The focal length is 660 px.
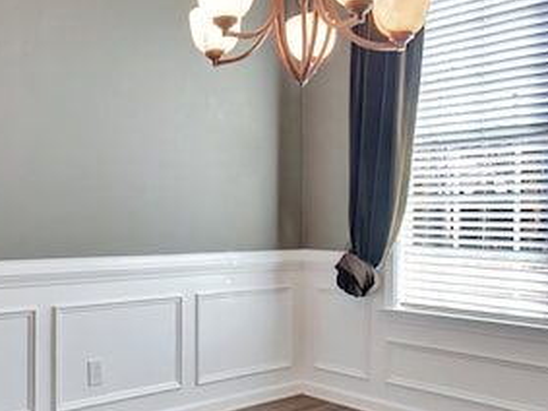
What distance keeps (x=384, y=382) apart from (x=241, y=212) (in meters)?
1.28

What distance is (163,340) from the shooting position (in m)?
3.52

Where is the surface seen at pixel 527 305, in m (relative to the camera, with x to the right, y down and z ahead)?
(1.21, 0.49, 3.49)

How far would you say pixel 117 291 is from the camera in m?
3.29

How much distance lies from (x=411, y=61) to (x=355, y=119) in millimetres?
442

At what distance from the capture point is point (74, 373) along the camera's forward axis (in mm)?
3102

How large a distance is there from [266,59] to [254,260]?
125 centimetres

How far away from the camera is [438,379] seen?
12.3 feet

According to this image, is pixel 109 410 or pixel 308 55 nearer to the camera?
pixel 308 55

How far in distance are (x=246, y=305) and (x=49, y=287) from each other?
1.36 meters

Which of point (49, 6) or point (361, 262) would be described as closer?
point (49, 6)

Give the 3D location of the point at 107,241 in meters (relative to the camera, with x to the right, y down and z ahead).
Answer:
(-0.85, 0.18, 3.25)

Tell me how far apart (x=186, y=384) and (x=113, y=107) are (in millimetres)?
1576

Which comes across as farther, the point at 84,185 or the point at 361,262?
the point at 361,262

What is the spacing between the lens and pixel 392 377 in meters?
3.92

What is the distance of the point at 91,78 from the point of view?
3.19 metres

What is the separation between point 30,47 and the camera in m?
2.94

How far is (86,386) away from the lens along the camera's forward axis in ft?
10.3

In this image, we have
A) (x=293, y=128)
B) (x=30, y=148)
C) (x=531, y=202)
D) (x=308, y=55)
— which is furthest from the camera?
(x=293, y=128)

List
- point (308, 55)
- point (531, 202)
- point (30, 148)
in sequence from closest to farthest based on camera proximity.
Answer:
point (308, 55) → point (30, 148) → point (531, 202)

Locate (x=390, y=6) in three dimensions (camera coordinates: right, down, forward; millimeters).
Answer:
(336, -597, 2097)

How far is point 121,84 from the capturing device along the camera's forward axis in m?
3.33

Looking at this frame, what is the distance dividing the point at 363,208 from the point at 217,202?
2.72 feet
